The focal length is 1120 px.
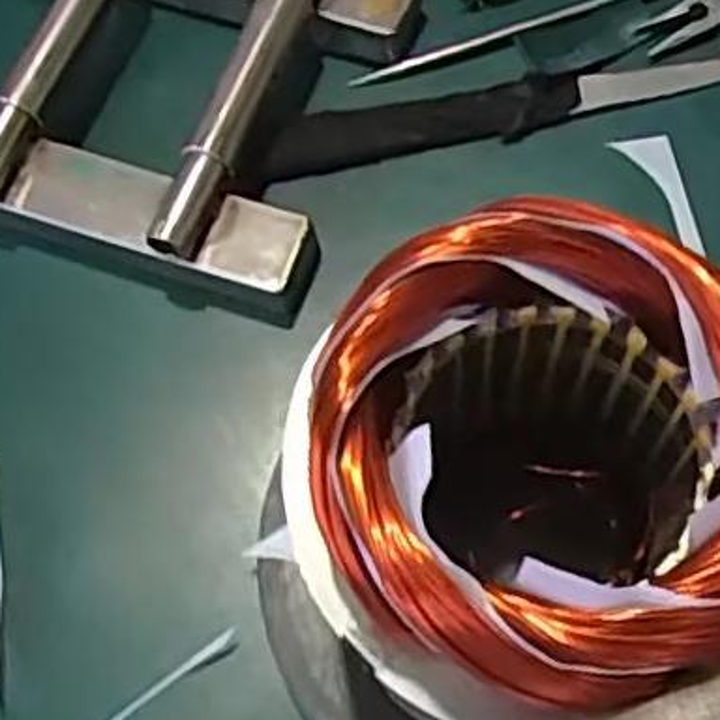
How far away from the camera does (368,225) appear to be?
495 mm

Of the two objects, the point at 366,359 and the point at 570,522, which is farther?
the point at 570,522

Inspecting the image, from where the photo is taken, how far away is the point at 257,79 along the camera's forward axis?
483 mm

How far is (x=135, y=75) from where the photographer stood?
21.52 inches

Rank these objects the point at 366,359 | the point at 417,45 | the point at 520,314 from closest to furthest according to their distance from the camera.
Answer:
1. the point at 366,359
2. the point at 520,314
3. the point at 417,45

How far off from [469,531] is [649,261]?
0.160 meters

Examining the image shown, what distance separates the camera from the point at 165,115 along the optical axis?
1.794 feet

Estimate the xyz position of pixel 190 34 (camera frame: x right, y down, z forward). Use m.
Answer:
(-0.084, -0.161, 0.549)

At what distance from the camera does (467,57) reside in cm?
52.2

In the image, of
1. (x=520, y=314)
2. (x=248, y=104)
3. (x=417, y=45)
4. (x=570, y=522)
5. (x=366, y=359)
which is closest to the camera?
(x=366, y=359)

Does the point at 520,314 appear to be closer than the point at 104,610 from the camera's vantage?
Yes

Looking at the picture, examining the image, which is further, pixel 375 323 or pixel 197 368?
pixel 197 368

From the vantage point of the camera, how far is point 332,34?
20.75 inches

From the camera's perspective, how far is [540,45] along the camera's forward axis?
0.518 metres

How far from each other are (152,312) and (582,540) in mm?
209

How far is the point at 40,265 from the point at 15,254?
13 millimetres

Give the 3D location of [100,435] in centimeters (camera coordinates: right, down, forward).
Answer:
(-10.9, 3.2, 47.7)

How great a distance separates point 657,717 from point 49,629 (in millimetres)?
257

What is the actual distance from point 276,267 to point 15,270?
126mm

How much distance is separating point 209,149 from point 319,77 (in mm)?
84

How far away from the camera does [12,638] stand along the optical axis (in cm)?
44.3

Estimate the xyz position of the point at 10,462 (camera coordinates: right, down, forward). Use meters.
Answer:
(-0.145, 0.042, 0.470)

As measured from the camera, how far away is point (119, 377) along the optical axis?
48.3cm
